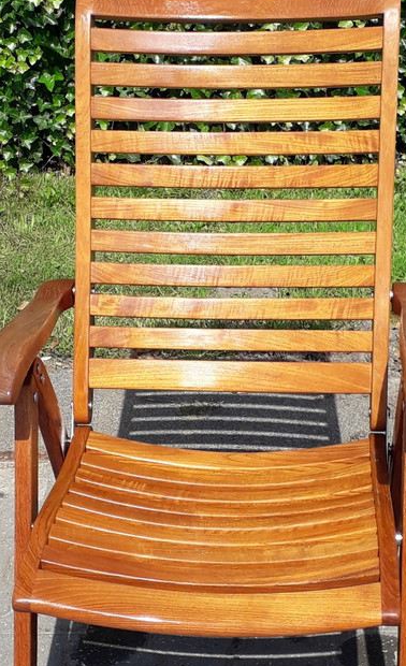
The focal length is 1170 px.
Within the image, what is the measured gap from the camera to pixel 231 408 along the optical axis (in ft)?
12.3

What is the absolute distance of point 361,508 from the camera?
233cm

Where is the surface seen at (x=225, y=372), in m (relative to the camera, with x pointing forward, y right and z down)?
(2.75, 0.05, 0.09)

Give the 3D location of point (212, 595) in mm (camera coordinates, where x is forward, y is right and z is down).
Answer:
(2057, 16, 467)

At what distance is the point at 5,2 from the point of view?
5145 mm

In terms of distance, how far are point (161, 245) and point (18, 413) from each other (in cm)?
68

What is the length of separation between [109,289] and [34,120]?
1.36m

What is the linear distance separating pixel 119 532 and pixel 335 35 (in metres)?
1.21

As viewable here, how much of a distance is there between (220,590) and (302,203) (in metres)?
1.03

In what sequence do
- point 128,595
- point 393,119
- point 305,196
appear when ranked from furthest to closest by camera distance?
point 305,196 > point 393,119 > point 128,595

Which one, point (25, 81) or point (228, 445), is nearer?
point (228, 445)

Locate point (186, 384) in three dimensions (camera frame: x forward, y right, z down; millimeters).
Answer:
(2748, -39, 120)

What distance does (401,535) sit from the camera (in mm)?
2255

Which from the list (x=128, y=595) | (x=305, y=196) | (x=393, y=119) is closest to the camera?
(x=128, y=595)

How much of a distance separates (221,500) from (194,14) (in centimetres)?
111

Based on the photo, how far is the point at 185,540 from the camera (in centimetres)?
226

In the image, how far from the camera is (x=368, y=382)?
8.82ft

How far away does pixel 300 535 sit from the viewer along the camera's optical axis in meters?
2.27

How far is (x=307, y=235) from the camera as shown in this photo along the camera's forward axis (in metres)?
2.72

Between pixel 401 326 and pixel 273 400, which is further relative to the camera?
pixel 273 400

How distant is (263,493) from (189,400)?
4.49 feet

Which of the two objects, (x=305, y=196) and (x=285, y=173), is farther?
(x=305, y=196)

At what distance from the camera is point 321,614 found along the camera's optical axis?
1.98 m
